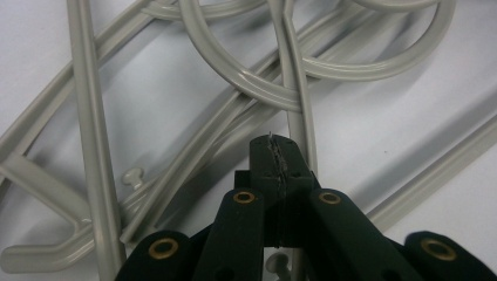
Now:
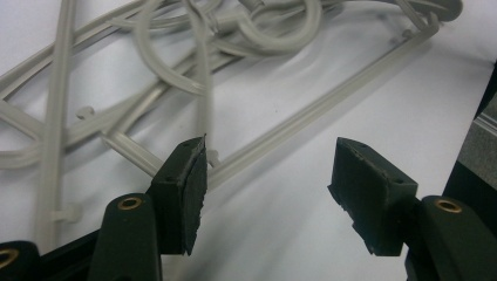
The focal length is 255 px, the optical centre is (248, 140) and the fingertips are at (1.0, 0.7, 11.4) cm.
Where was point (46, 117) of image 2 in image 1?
[86, 176]
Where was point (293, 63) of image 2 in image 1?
[393, 79]
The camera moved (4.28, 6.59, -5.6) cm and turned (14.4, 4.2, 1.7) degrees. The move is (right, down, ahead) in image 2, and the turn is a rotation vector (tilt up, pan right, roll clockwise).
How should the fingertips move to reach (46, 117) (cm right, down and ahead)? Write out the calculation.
In image 1: (86, 176)
Lens distortion: small
With the camera's turn undone = (86, 176) rotated by (-14.4, -4.2, -1.7) degrees = (47, 255)
Parallax in y = 255 - 117 = 138 px
Pixels from centre = 255 - 140 = 115 px
Depth = (focal length · move down - pixels from centre · move ahead) / parallax = (255 · 6.59 - 115 · (-5.6)) / 138 = (1680.45 - (-644)) / 138 = 2324.45 / 138 = 16.8 cm
Right of the camera ≈ -13.5 cm
Down from the camera ≈ -1.5 cm
Offset = (right, down, depth) - fingertips = (-13.5, -1.5, 16.8) - (1.0, 0.7, 11.4) = (-14.5, -2.2, 5.4) cm
Would the fingertips close on that exact spot? no
